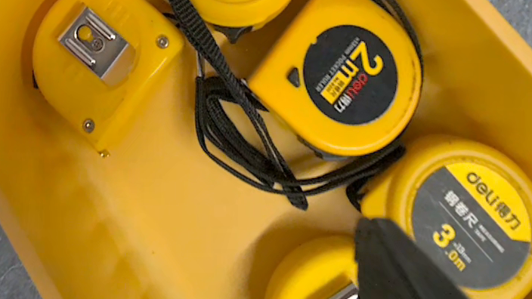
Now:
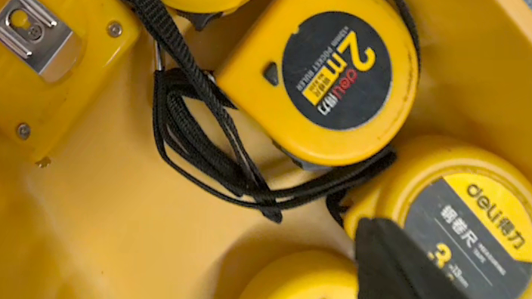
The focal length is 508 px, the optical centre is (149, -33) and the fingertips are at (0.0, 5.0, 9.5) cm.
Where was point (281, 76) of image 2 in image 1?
[302, 79]
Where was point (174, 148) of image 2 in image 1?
[214, 143]
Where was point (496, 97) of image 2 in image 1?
[488, 98]
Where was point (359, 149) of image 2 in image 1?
[371, 142]
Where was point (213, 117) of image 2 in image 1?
[246, 117]
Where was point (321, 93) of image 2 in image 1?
[337, 93]
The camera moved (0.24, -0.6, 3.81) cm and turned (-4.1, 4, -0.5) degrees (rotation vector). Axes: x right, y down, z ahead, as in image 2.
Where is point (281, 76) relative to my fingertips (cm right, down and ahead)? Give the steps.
Same point in image 1: (302, 79)
Lens distortion: small
Corrected for the turn = (302, 79) rotated by (4.1, -4, 0.5) degrees = (262, 41)
Disparity in y = 41 - 76 = -35 px
Pixels from centre = 41 - (-33) = 74 px
Depth = (focal length * move down - pixels from centre * move ahead) / disparity = (508 * (-0.6) - 74 * 3.81) / (-35) = (-304.8 - 281.94) / (-35) = -586.74 / (-35) = 16.8 cm
Right of the camera ≈ 4.4 cm
Down from the camera ≈ 3.4 cm
From the fingertips = (right, down, depth) - fingertips = (4.4, 3.4, 16.8) - (0.0, 5.0, 9.5) = (4.4, -1.6, 7.3) cm
If I closed now, would that point be between the fingertips? no
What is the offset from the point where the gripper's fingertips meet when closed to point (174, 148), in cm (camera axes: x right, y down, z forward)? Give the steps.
Same point in image 1: (214, 143)
Lens distortion: small
Corrected for the turn = (214, 143) rotated by (4.1, -4, 0.5) degrees = (176, 103)
Disparity in y = 103 - 148 = -45 px
Pixels from centre = 103 - (-33) = 136 px
Depth = (focal length * move down - pixels from centre * move ahead) / disparity = (508 * (-0.6) - 136 * 3.81) / (-45) = (-304.8 - 518.16) / (-45) = -822.96 / (-45) = 18.3 cm
Right of the camera ≈ 0.9 cm
Down from the camera ≈ 6.1 cm
From the fingertips = (right, down, depth) - fingertips = (0.9, 6.1, 18.3) - (0.0, 5.0, 9.5) = (0.9, 1.1, 8.8) cm
If I closed now, would that point be between the fingertips? no
